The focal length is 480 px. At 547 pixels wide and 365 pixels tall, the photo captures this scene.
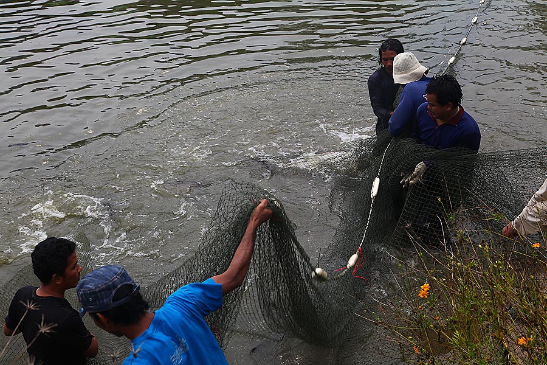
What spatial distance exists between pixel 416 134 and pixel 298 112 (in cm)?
390

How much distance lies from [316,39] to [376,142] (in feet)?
21.7

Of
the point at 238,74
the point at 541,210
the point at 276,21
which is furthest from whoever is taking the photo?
the point at 276,21

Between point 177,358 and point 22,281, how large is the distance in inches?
103

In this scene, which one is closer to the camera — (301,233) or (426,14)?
(301,233)

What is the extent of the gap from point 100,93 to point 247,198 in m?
7.02

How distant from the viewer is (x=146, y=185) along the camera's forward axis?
6273mm

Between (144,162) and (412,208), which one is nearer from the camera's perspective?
(412,208)

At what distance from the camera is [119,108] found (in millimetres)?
8438

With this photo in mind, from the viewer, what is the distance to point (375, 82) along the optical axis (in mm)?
5473

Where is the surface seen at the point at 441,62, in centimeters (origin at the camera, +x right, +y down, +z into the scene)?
(337, -241, 956)

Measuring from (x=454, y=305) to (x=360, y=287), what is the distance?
3.79 ft

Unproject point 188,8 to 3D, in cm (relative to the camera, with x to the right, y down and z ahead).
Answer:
(-238, -488, 1340)

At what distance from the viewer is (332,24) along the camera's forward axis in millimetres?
11891

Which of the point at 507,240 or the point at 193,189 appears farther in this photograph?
the point at 193,189

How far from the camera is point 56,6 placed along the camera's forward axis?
45.9 ft

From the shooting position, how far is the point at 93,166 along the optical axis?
6.79m

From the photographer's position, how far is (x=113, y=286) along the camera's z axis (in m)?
2.07

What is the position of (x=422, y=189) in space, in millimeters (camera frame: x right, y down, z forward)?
(1251, 59, 4012)

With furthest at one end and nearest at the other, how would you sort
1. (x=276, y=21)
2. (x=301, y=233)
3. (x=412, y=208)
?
(x=276, y=21), (x=301, y=233), (x=412, y=208)

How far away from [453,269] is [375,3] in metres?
12.1

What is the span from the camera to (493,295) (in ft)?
7.70

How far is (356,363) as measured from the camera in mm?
3484
